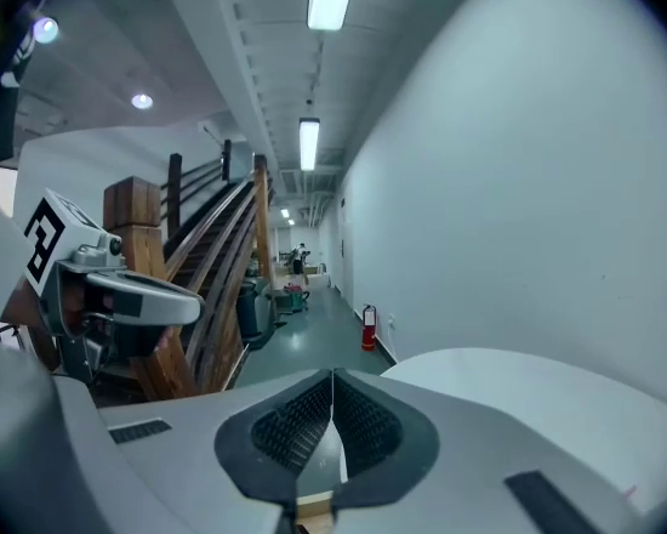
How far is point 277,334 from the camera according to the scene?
2219 millimetres

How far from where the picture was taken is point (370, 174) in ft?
5.901

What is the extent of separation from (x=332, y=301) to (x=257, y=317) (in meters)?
1.873

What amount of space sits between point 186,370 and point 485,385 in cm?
97.9

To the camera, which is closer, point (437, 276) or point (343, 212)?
point (437, 276)

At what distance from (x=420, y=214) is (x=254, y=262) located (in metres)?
2.339

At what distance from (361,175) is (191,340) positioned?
2.234 metres

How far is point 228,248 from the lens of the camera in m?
1.527

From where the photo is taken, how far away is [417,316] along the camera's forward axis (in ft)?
3.581

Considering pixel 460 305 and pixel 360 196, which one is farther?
pixel 360 196

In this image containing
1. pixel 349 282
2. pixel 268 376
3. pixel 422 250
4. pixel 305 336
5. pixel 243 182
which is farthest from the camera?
pixel 349 282

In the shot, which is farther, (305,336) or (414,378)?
(305,336)

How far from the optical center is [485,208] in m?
0.576

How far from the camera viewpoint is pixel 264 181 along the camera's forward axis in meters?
2.358

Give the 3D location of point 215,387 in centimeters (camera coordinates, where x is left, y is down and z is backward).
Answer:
(80.5, 80.2, -96.3)

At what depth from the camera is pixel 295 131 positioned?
2167 millimetres

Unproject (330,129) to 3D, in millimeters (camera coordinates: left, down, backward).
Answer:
(43, -1859, -2176)

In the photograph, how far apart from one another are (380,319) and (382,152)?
1556 millimetres

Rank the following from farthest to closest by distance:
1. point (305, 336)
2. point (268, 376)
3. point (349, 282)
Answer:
point (349, 282), point (305, 336), point (268, 376)

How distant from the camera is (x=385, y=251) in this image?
1585 millimetres

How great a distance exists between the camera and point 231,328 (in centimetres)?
139.6

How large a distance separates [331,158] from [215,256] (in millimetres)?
2706

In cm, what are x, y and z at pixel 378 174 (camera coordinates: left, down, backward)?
(-41.4, -85.7, -157.7)
